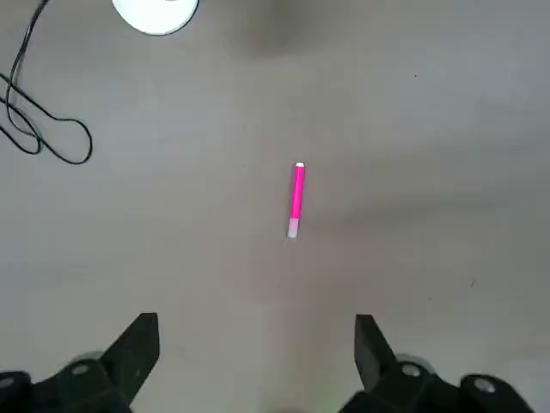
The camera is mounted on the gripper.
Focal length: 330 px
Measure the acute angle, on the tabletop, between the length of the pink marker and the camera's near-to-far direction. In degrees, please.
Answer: about 7°
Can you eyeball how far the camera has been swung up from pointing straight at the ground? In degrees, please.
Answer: about 11°
